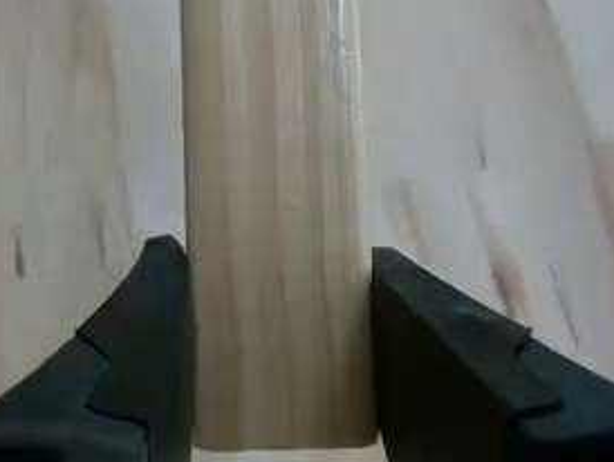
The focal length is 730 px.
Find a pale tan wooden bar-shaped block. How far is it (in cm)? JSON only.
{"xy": [267, 171], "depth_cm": 9.9}
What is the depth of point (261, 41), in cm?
10.4
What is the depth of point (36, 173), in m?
0.245
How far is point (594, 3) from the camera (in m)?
0.294
